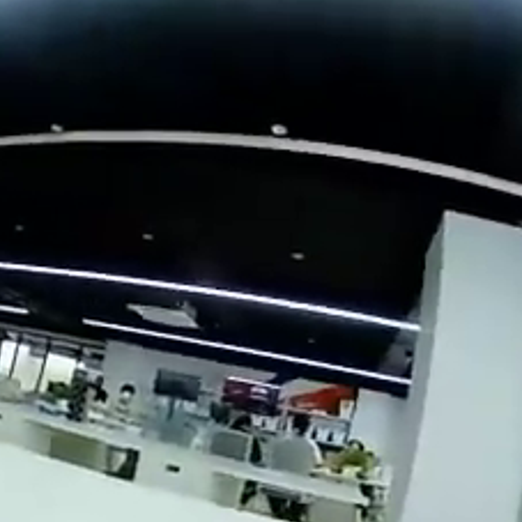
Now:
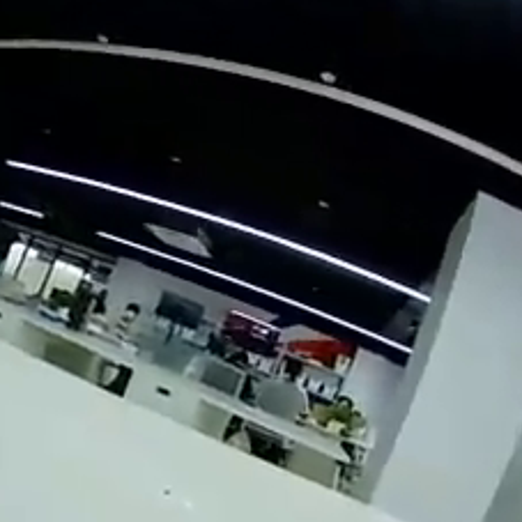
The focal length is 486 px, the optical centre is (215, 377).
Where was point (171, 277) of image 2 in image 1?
[162, 353]
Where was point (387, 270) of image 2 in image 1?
[372, 307]
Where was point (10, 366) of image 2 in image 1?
[15, 464]
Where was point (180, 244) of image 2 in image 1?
[166, 320]
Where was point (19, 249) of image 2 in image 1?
[10, 348]
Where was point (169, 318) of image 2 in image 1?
[167, 394]
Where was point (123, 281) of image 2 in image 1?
[116, 365]
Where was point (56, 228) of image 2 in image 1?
[42, 322]
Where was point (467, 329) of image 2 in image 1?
[460, 348]
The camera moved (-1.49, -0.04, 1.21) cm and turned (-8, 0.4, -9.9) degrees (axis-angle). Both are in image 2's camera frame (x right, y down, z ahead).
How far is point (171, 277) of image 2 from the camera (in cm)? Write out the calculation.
Same point in image 1: (162, 353)
Lens distortion: small
Corrected for the turn = (162, 353) rotated by (8, -0.4, 9.9) degrees = (169, 275)
Shift in x = 169 − 171 = -2 px, too small to triangulate
Depth by eye ≈ 434.6 cm
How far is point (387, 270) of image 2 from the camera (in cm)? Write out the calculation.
Same point in image 1: (372, 307)
Lens distortion: too large to triangulate
Depth by eye ≈ 404.4 cm
